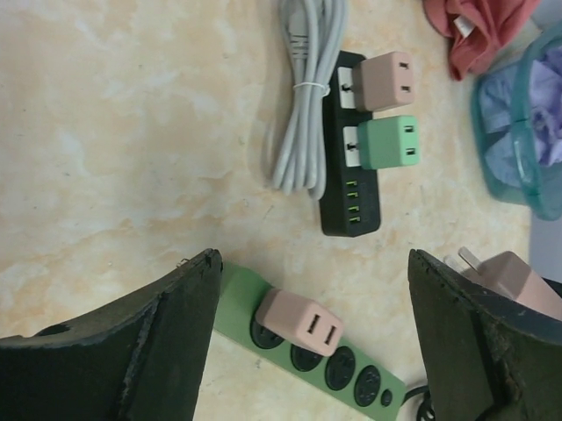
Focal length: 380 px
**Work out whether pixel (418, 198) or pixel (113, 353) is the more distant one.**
pixel (418, 198)

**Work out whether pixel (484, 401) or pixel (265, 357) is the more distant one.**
pixel (265, 357)

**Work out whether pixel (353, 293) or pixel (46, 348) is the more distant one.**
pixel (353, 293)

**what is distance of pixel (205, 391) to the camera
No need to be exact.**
0.28 m

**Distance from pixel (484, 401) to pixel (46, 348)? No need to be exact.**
0.08 m

